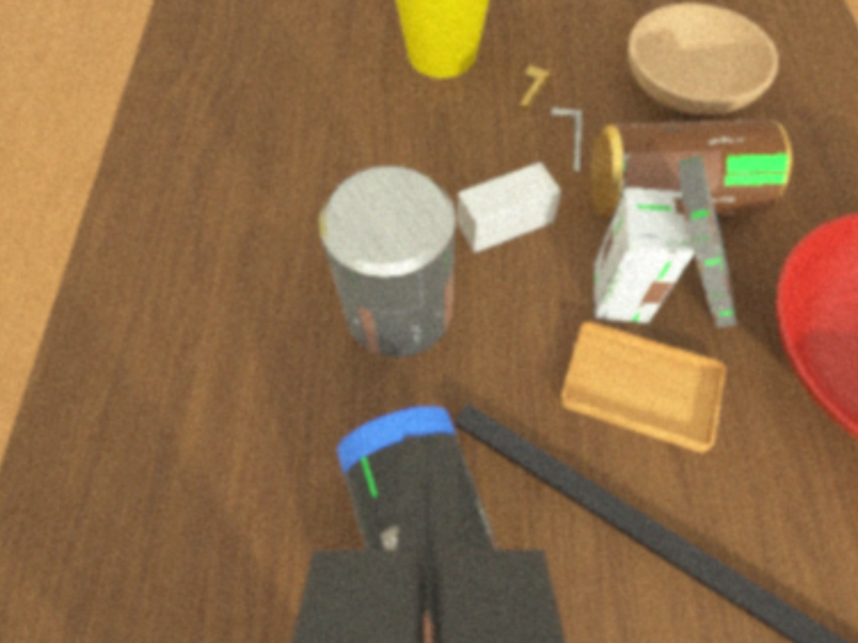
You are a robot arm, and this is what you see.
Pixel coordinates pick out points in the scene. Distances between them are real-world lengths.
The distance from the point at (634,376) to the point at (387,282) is 185 millimeters.
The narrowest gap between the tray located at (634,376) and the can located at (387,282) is 86 millimeters.
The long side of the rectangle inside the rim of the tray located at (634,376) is 92 millimeters.
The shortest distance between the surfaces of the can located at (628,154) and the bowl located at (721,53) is 34 millimeters.
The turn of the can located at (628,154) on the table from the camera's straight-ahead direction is 90°.
